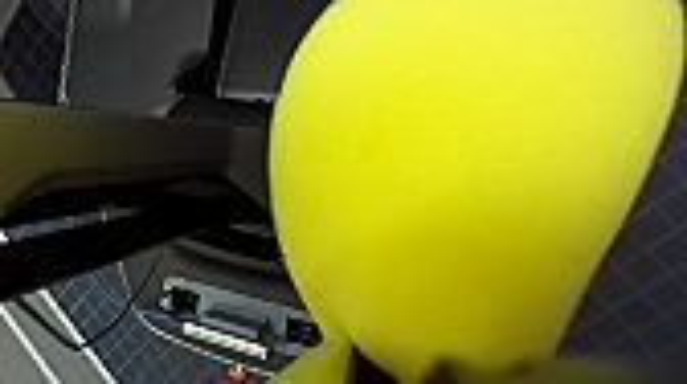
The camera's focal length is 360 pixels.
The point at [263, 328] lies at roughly 402 mm from the camera.
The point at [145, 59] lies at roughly 453 mm from the camera.
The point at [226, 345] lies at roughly 397 mm from the camera.
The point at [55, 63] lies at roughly 867 mm from the camera.
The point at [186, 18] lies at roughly 434 mm from the camera.
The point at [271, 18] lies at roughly 438 mm from the camera.
